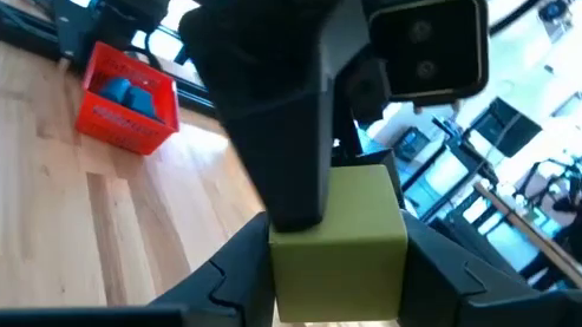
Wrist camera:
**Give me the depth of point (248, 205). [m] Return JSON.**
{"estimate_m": 0.549}

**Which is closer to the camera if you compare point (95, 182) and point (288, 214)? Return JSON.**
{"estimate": "point (288, 214)"}

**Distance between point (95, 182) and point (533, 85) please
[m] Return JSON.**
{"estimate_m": 4.379}

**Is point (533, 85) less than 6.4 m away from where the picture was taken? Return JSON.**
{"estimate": true}

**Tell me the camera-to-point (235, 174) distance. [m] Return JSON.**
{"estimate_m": 0.596}

